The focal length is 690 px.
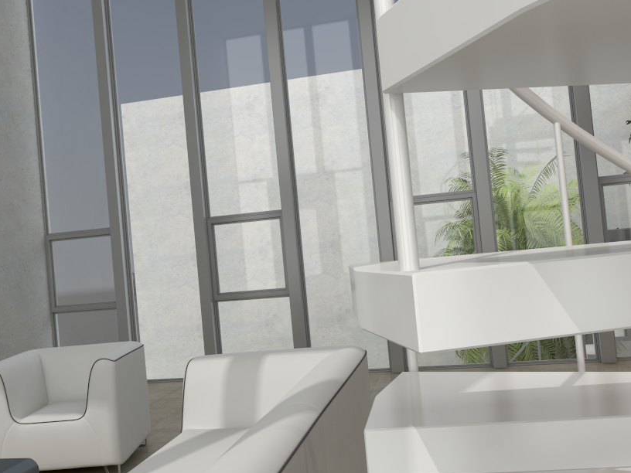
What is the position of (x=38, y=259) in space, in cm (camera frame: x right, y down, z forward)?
(-288, 24, 705)

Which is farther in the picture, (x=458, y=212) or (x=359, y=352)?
(x=458, y=212)

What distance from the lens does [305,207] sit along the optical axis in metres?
6.69

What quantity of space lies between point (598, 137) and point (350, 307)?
271 cm

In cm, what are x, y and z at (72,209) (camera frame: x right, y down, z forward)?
(-257, -29, 718)

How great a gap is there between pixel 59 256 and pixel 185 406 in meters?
4.31

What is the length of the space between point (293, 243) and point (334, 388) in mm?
4034

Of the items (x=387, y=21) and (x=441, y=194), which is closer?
(x=387, y=21)

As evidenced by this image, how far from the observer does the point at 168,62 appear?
6965 millimetres

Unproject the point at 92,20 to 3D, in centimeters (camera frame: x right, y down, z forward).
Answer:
(-235, -228, 713)

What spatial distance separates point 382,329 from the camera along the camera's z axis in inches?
23.7

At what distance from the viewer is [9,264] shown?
21.6ft

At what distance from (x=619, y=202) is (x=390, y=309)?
6.17 metres

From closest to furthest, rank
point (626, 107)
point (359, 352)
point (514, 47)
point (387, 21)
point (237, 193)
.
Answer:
point (514, 47)
point (387, 21)
point (359, 352)
point (626, 107)
point (237, 193)

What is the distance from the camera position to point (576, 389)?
0.95 metres

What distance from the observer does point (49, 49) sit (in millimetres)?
7232

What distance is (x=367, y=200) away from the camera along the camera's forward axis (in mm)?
6570

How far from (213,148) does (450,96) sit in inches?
93.3

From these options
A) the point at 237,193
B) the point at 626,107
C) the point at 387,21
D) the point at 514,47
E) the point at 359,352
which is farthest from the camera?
the point at 237,193

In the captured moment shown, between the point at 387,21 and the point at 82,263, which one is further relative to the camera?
the point at 82,263

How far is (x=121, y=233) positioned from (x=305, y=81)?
2.42 meters

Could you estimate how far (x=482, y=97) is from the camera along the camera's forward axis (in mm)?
6357

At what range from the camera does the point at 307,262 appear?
669 centimetres
